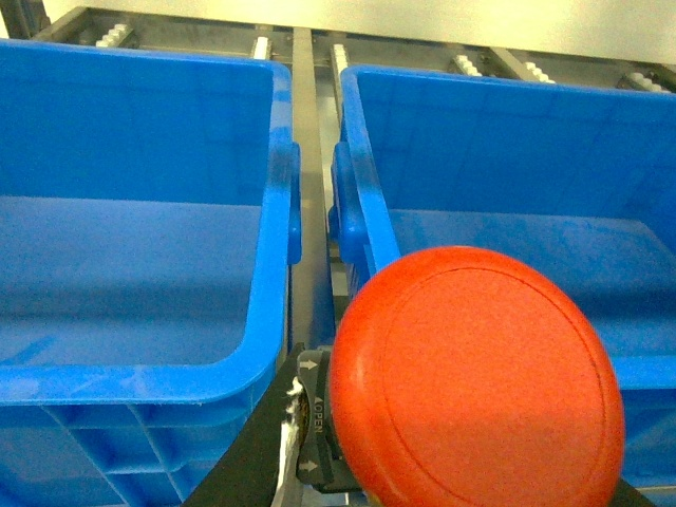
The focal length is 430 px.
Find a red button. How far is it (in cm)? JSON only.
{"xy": [475, 381], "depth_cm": 5.6}
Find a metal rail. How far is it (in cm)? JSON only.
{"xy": [312, 211], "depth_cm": 45.8}
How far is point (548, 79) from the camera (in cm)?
94.3
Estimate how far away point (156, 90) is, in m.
0.372
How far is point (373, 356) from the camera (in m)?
0.068
